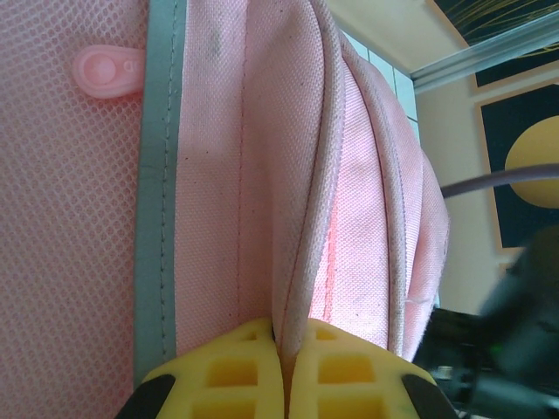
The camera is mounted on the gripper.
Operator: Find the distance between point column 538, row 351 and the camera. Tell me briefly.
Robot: About 147 millimeters from the camera.
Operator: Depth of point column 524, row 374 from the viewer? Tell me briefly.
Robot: 161 millimeters.
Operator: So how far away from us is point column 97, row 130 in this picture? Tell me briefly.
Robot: Looks like 95 millimeters.
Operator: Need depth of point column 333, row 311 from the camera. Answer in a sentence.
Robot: It's roughly 105 millimeters from the lens.
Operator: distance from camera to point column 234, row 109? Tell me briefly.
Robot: Approximately 102 millimeters.
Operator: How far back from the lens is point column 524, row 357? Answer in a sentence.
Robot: I'd say 155 millimeters.
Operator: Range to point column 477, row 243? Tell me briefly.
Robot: Maybe 726 millimeters.
